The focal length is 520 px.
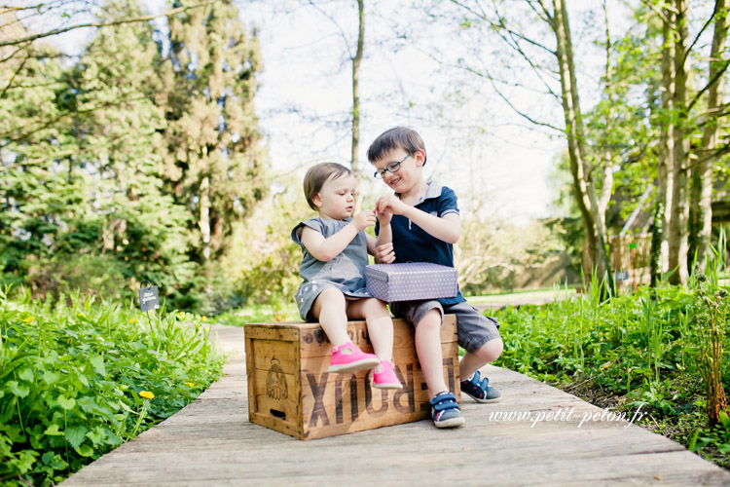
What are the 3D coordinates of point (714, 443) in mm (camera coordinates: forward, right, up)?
(1812, 1230, -703)

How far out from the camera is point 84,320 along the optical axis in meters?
3.62

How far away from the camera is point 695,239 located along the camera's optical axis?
26.0 ft

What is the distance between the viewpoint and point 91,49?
8469 mm

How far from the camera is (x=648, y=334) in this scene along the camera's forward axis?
2.74 m

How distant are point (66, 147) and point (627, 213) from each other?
12.9 m

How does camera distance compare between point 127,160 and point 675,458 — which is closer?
point 675,458

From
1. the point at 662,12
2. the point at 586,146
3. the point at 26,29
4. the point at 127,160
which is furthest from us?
the point at 127,160

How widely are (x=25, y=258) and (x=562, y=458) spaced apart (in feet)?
34.2

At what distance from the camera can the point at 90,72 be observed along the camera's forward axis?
10.7 metres

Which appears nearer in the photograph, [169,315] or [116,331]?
[116,331]

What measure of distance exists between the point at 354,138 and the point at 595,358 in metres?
5.89

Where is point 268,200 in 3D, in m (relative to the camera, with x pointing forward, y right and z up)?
(15.03, -2.82, 1.26)

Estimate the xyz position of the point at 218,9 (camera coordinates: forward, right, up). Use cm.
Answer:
(1504, -428, 683)

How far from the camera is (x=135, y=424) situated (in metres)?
2.28

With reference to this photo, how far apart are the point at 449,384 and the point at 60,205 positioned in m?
10.1

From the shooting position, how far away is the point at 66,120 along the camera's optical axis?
28.8ft

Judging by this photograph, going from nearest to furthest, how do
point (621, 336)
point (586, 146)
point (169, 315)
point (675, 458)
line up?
1. point (675, 458)
2. point (621, 336)
3. point (169, 315)
4. point (586, 146)

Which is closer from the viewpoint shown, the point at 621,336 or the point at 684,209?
the point at 621,336

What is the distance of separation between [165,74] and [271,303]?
7.46m

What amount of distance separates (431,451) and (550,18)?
6881mm

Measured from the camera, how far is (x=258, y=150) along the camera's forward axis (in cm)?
1516

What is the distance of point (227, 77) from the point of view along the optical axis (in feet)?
49.3
